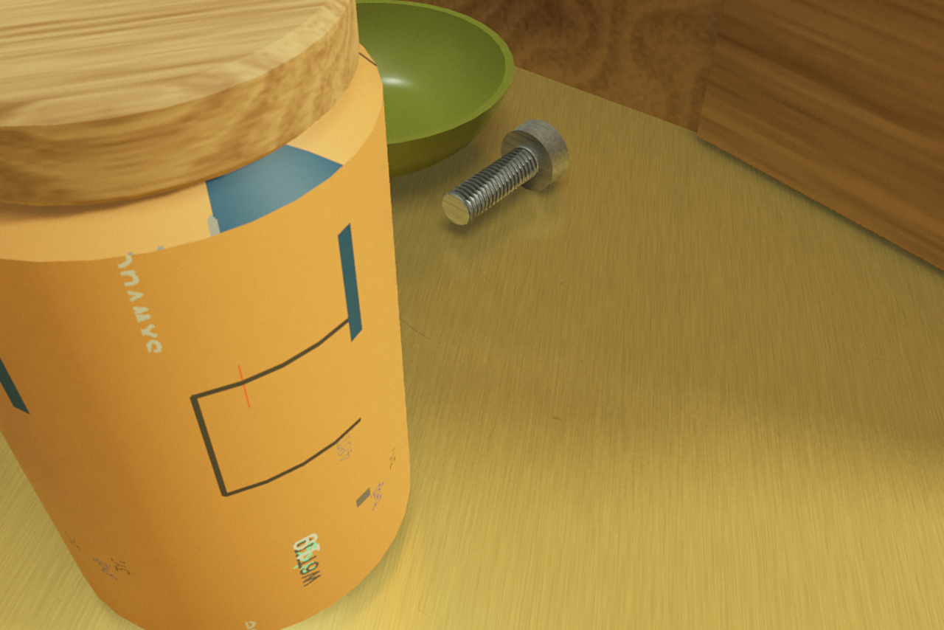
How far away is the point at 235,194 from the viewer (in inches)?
4.70

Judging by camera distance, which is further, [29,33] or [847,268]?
[847,268]

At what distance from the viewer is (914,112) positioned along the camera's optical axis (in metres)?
0.263

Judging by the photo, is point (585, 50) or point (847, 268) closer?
point (847, 268)

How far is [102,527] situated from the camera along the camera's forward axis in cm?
15.9

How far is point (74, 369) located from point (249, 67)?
0.169 feet

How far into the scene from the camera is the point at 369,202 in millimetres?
142

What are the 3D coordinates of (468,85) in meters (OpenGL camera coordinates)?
(-0.001, 0.088, -0.339)

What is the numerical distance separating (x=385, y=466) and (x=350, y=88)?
0.267ft

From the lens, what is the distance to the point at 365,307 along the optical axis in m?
0.151

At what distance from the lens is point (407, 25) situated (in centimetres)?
35.2

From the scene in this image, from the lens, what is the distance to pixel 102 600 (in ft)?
0.652

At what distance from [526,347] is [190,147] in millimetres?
157

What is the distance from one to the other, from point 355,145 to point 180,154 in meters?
0.029

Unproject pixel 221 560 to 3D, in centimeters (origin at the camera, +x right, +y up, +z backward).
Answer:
(-4.7, -4.6, -16.5)

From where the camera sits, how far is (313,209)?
128 millimetres
